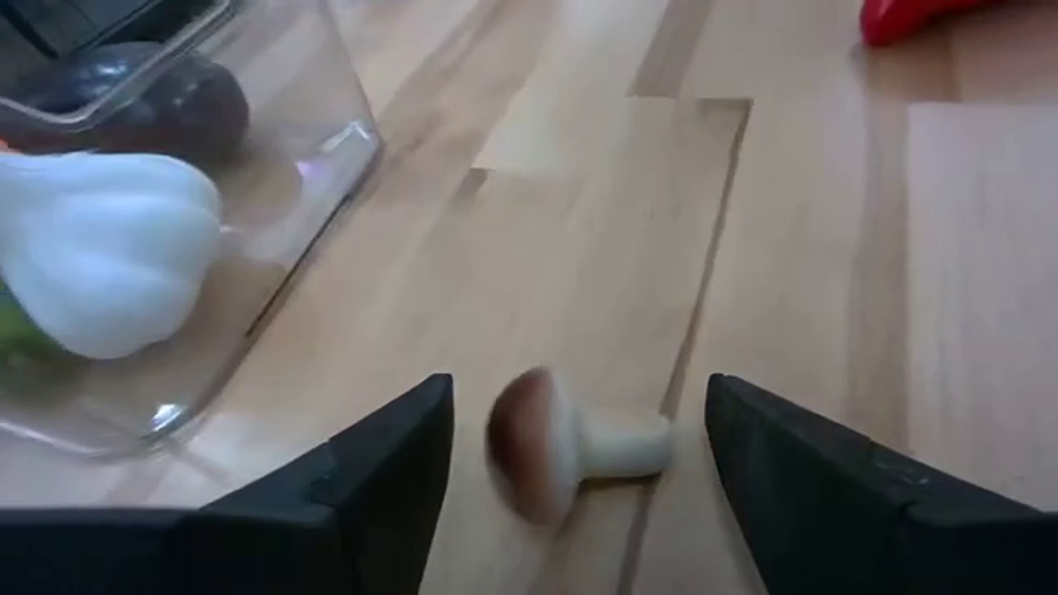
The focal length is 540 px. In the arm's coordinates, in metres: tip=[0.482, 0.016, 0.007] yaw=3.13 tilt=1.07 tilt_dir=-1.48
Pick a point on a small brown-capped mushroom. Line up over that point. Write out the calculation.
Small brown-capped mushroom: pixel (569, 455)
Going straight down, the gripper lands at: (585, 403)
Gap right in the picture ≈ -0.002 m
Gap up in the picture ≈ -0.016 m
Picture right, in the arm's axes = (cos(yaw), sin(yaw)) = (cos(3.13), sin(3.13)) = (-1.000, 0.012)
Picture up, in the arm's axes = (-sin(yaw), cos(yaw)) = (-0.012, -1.000)
Move = gap right · picture right + gap up · picture up = -0.002 · (-1.000, 0.012) + (-0.016) · (-0.012, -1.000) = (0.002, 0.016) m
Goal = tip + move = (0.482, 0.016) + (0.002, 0.016) = (0.484, 0.032) m
Length of the move = √(0.002² + 0.016²) = 0.016 m
Lined up already (within 0.02 m)? 0.016 < 0.02, so yes
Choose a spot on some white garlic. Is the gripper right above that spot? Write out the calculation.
White garlic: pixel (100, 248)
Going straight down, the gripper lands at: (585, 403)
Gap right in the picture ≈ -0.125 m
Gap up in the picture ≈ 0.048 m
Picture right, in the arm's axes = (cos(yaw), sin(yaw)) = (cos(3.13), sin(3.13)) = (-1.000, 0.012)
Picture up, in the arm's axes = (-sin(yaw), cos(yaw)) = (-0.012, -1.000)
Move = gap right · picture right + gap up · picture up = -0.125 · (-1.000, 0.012) + 0.048 · (-0.012, -1.000) = (0.124, -0.050) m
Goal = tip + move = (0.482, 0.016) + (0.124, -0.050) = (0.606, -0.034) m
Length of the move = √(0.124² + (-0.050)²) = 0.134 m
Lined up (within 0.02 m)? 0.134 ≥ 0.02, so no
